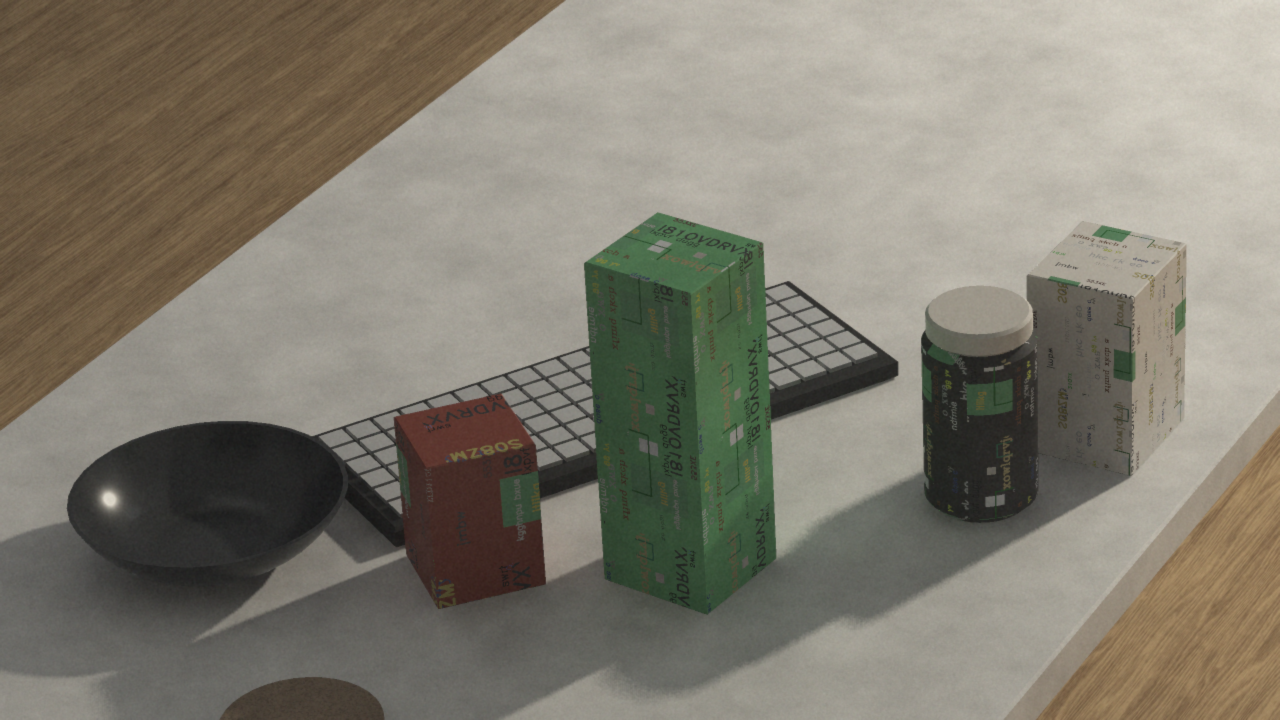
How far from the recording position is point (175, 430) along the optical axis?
2575 mm

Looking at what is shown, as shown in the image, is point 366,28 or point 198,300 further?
point 366,28

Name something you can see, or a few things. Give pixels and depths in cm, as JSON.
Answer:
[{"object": "bowl", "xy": [208, 501], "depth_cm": 256.5}]

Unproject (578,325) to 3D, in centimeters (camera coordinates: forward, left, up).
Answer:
(274.5, 4.0, 2.2)

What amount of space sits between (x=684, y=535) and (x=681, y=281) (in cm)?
16.2

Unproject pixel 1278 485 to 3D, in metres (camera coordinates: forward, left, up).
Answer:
(3.720, -0.564, -0.111)

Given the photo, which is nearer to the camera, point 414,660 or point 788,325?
point 414,660

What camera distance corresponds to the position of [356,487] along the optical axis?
8.377ft

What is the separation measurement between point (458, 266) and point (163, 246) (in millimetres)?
1448

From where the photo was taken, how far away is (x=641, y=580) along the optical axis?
8.054 feet

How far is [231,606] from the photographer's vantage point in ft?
8.103

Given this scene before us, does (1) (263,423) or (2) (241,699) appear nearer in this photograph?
(2) (241,699)

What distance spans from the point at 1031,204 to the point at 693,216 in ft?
0.754

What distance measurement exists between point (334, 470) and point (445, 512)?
12.9 centimetres

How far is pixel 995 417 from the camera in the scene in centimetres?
246.6

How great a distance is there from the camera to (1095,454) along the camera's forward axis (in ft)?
8.369

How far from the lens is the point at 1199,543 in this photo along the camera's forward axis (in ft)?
11.954

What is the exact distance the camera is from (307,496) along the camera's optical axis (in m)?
2.543
